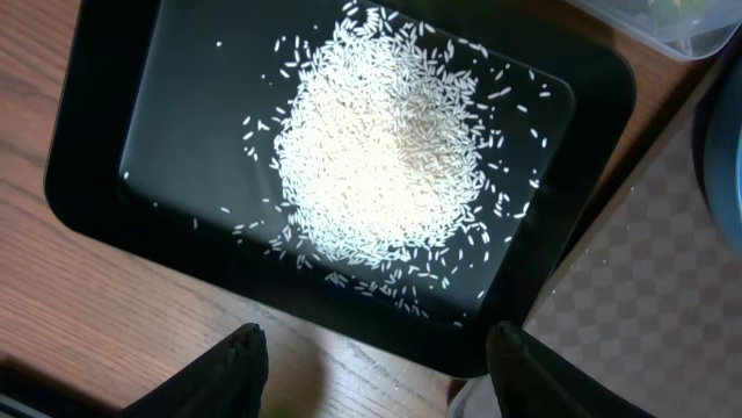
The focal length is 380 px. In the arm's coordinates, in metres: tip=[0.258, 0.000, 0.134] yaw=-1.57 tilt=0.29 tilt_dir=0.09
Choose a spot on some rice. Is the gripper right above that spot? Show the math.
Rice: pixel (388, 163)
Where the gripper would land: (378, 227)
Error right in the picture: about 0.006 m
Error up in the picture: about 0.040 m
Picture right, in the arm's axes = (cos(yaw), sin(yaw)) = (cos(-1.57), sin(-1.57)) = (0.001, -1.000)
Picture up, in the arm's axes = (-sin(yaw), cos(yaw)) = (1.000, 0.001)
Move = error right * picture right + error up * picture up = 0.006 * (0.001, -1.000) + 0.040 * (1.000, 0.001) = (0.040, -0.006) m
New position = tip + move = (0.258, 0.000) + (0.040, -0.006) = (0.298, -0.006) m
Length of the move = sqrt(0.040^2 + (-0.006)^2) = 0.040 m
Lined up (within 0.02 m)? 0.040 >= 0.02, so no
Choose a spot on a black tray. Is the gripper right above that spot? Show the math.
Black tray: pixel (104, 151)
Where the gripper would land: (378, 227)
Error right in the picture: about -0.165 m
Error up in the picture: about 0.046 m
Picture right, in the arm's axes = (cos(yaw), sin(yaw)) = (cos(-1.57), sin(-1.57)) = (0.001, -1.000)
Picture up, in the arm's axes = (-sin(yaw), cos(yaw)) = (1.000, 0.001)
Move = error right * picture right + error up * picture up = -0.165 * (0.001, -1.000) + 0.046 * (1.000, 0.001) = (0.046, 0.165) m
New position = tip + move = (0.258, 0.000) + (0.046, 0.165) = (0.304, 0.165) m
Length of the move = sqrt(0.046^2 + 0.165^2) = 0.171 m
Lined up (within 0.02 m)? 0.171 >= 0.02, so no
